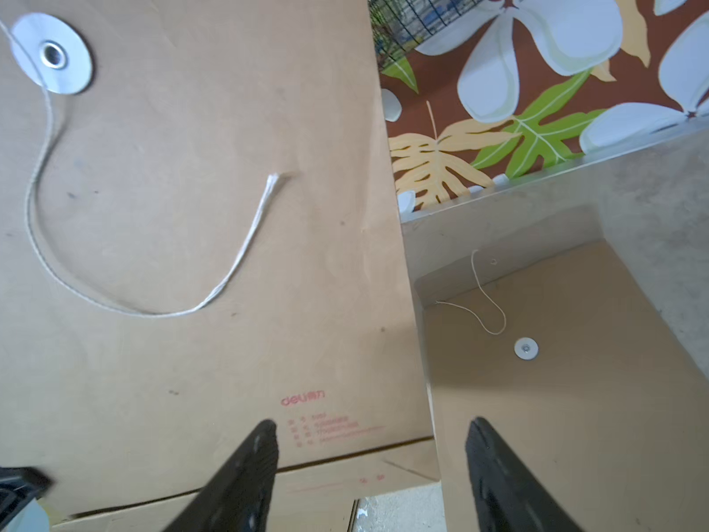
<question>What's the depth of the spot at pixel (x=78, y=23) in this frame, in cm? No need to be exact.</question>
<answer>12 cm</answer>
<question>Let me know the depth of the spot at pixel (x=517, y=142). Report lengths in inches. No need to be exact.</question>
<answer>18 in</answer>
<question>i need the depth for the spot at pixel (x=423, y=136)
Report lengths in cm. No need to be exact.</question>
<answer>50 cm</answer>
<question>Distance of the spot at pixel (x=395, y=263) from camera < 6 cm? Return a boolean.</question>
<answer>false</answer>
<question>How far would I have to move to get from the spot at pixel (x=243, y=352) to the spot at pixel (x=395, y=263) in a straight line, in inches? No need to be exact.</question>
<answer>4 in</answer>
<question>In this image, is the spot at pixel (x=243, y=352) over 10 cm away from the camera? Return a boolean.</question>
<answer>true</answer>
